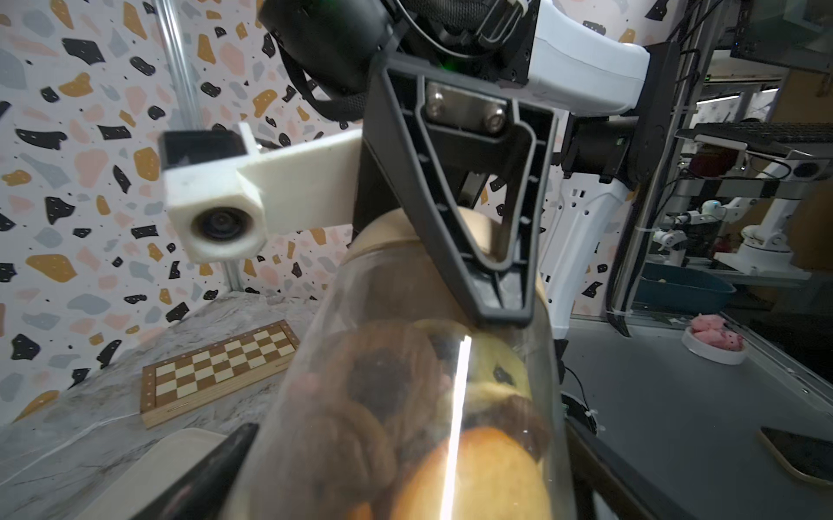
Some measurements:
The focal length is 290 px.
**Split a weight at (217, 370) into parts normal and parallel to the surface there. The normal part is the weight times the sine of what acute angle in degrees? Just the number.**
89

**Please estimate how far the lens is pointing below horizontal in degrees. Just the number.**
21

